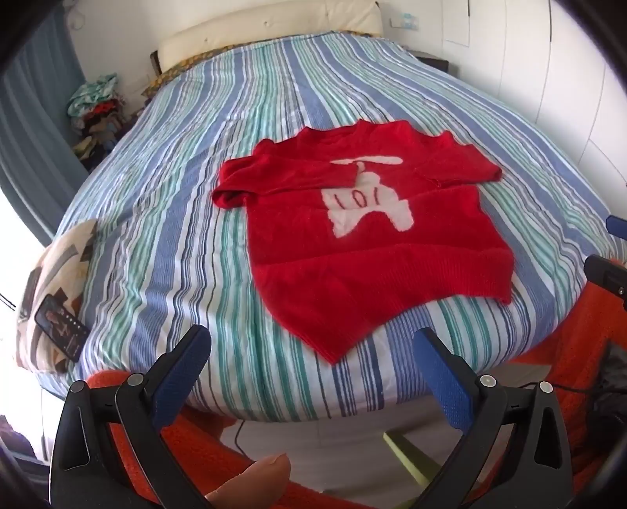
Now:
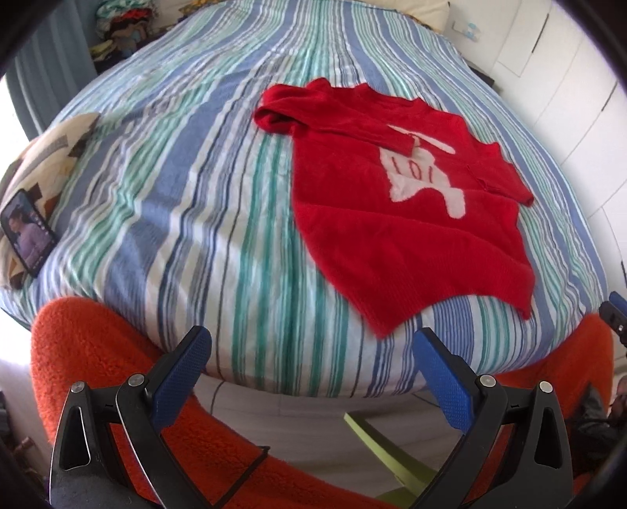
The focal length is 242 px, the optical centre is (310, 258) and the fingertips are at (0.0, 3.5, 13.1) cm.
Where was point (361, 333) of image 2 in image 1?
[316, 364]
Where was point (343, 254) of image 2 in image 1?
[292, 302]
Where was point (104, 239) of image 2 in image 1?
[123, 326]
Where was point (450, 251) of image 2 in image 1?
[394, 268]
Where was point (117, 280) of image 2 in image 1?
[136, 354]
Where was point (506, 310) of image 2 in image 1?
[478, 302]
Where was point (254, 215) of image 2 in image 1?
[226, 285]
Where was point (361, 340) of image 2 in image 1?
[318, 369]
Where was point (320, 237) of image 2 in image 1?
[273, 292]
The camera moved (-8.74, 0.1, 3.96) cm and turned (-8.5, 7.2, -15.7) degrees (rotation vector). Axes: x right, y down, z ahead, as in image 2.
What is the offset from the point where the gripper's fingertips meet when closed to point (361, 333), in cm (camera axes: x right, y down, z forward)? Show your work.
Same point in image 1: (316, 364)
Lens distortion: small
Without the rotation = (316, 364) rotated by (8.5, -7.2, 15.7) degrees = (263, 319)
Disparity in x = 263 - 361 = -98 px
Pixels from centre = 263 - 310 = -47 px
Depth = (focal length * move right - pixels from centre * move ahead) / disparity = (242 * (-8.74) - (-47) * 3.96) / (-98) = (-2115.08 - (-186.12)) / (-98) = -1928.96 / (-98) = 19.7 cm
Right of the camera ≈ 4.4 cm
Down from the camera ≈ 6.5 cm
Offset = (right, down, depth) - fingertips = (4.4, 6.5, 19.7) - (0.0, 3.5, 13.1) = (4.4, 3.0, 6.6) cm
Between the fingers? no
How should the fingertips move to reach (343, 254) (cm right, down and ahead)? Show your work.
Same point in image 1: (292, 302)
Lens distortion: small
Without the rotation = (292, 302) rotated by (8.5, -7.2, 15.7) degrees = (255, 256)
Disparity in x = 255 - 343 = -88 px
Pixels from centre = 255 - 310 = -55 px
Depth = (focal length * move right - pixels from centre * move ahead) / disparity = (242 * (-8.74) - (-55) * 3.96) / (-88) = (-2115.08 - (-217.8)) / (-88) = -1897.28 / (-88) = 21.6 cm
Right of the camera = (x - centre x) * depth / focal length = (343 - 310) * 21.6 / 242 = 2.9 cm
Down from the camera = (y - centre y) * depth / focal length = (254 - 258) * 21.6 / 242 = -0.4 cm
Offset = (right, down, depth) - fingertips = (2.9, -0.4, 21.6) - (0.0, 3.5, 13.1) = (2.9, -3.9, 8.5) cm
Between the fingers? no
